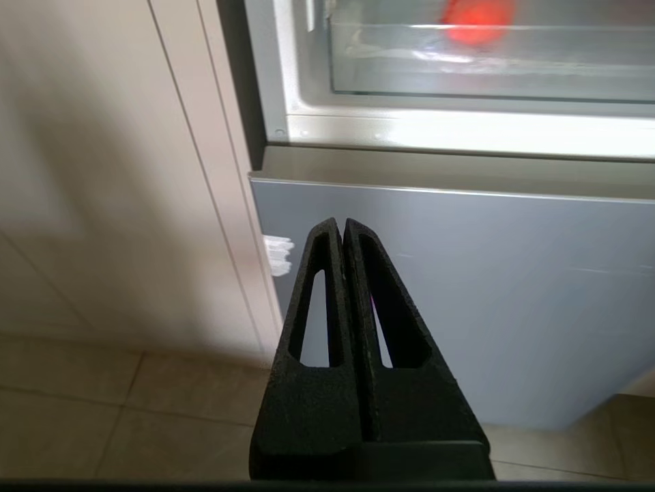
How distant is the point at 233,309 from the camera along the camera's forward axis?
950 mm

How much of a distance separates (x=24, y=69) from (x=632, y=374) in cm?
102.1

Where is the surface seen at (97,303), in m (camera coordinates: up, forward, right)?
(-0.132, 1.012, -0.535)

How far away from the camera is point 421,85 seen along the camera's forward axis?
1.563ft

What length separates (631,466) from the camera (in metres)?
1.060

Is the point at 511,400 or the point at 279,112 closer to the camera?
the point at 279,112

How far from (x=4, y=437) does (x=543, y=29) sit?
4.642 ft

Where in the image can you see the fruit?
(474, 16)

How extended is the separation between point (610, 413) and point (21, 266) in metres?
1.394

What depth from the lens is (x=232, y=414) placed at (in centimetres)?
113.3

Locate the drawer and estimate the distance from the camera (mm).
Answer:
(548,67), 452 mm

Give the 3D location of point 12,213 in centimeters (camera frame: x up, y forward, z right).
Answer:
(5.8, 76.0, -55.8)

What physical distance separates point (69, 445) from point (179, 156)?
907 mm

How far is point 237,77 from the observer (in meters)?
0.508

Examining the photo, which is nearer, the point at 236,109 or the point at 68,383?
the point at 236,109

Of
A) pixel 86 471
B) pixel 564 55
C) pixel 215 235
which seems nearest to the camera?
pixel 564 55

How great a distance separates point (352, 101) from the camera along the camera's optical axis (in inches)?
19.37

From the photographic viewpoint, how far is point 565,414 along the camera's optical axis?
3.201 feet

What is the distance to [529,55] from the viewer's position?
0.448 metres
